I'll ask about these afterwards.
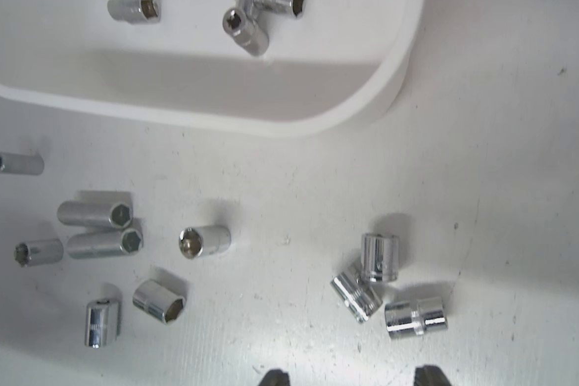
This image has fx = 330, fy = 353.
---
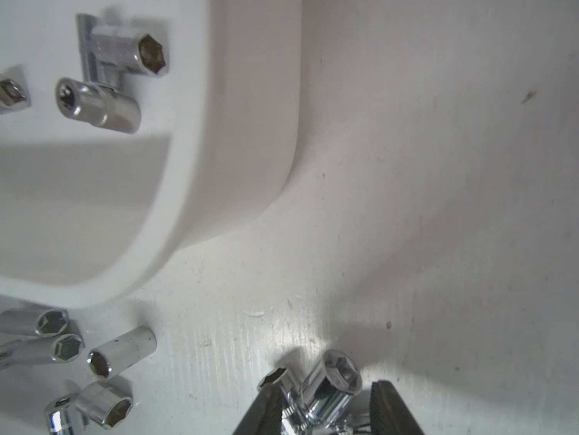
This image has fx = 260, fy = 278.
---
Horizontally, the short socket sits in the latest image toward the left.
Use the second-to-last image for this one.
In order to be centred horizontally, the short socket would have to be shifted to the left.
